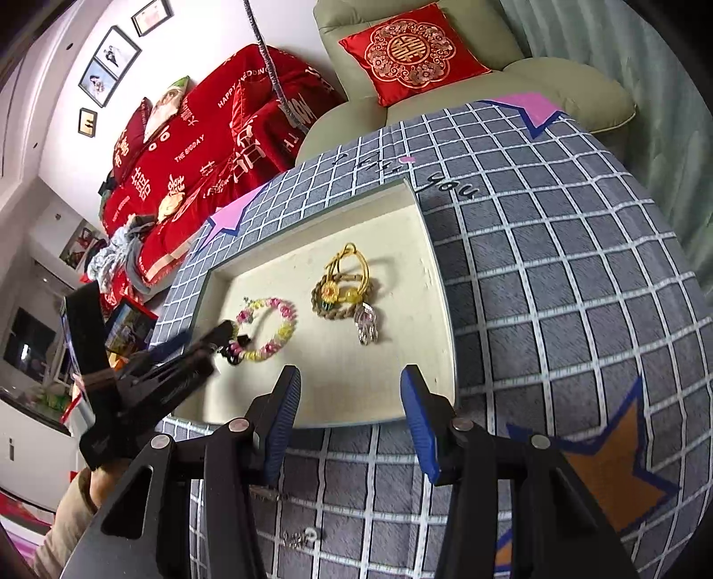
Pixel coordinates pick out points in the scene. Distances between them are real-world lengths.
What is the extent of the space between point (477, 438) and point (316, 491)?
0.15 m

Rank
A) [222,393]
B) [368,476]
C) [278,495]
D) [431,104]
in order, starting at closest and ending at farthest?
[368,476] < [278,495] < [222,393] < [431,104]

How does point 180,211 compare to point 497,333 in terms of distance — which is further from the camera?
point 180,211

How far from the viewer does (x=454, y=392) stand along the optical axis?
0.14m

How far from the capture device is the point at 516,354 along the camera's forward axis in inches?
6.01

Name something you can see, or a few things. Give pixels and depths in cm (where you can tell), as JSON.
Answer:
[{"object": "small silver chain", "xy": [301, 537]}, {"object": "pink-and-yellow bead bracelet", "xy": [268, 330]}, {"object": "cream tray", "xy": [441, 312]}, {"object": "silver-pink pendant", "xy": [368, 323], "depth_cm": 21.2}, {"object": "grey checked cloth", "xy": [557, 290], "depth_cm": 15.5}]

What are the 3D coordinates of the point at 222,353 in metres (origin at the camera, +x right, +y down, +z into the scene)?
(-0.133, 0.052, 0.263)

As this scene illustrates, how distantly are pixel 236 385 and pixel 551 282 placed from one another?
0.30 meters

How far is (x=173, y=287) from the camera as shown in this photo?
485mm

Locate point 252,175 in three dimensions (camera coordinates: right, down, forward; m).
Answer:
(-0.344, -0.459, 0.857)

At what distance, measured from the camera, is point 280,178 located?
0.48 meters

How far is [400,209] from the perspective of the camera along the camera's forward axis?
267mm

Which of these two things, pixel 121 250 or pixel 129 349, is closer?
pixel 129 349

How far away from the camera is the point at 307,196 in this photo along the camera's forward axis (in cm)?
37.7

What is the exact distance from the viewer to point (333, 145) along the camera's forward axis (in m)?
0.60

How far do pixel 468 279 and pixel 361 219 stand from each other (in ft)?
0.44

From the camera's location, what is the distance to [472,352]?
16.9 cm

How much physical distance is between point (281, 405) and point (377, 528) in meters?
0.13
